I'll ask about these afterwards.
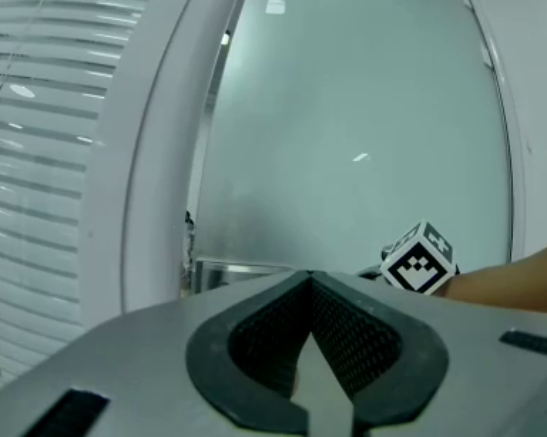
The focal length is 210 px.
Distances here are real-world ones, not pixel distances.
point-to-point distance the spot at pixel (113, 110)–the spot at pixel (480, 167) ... 74.9 cm.
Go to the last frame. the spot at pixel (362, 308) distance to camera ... 7.6 cm.
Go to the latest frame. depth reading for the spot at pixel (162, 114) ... 14.3 cm.
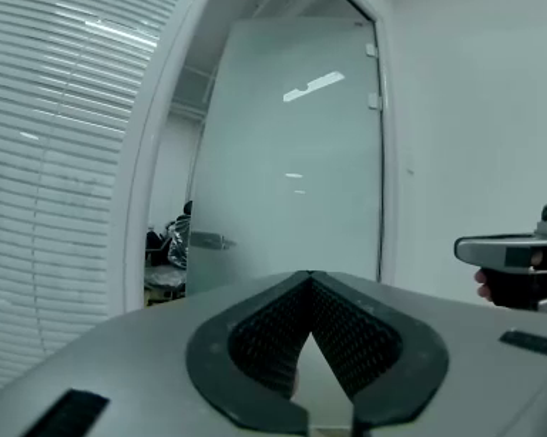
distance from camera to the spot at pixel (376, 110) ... 82.1 cm.
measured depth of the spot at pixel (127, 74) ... 31.7 cm.
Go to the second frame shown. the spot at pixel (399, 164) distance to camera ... 86.3 cm.
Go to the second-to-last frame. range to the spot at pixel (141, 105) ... 13.9 cm.
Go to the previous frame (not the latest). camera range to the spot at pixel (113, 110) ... 13.7 cm.
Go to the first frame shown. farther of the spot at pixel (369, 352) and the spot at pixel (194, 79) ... The spot at pixel (194, 79).
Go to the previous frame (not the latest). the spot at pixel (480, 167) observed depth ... 41.9 cm.
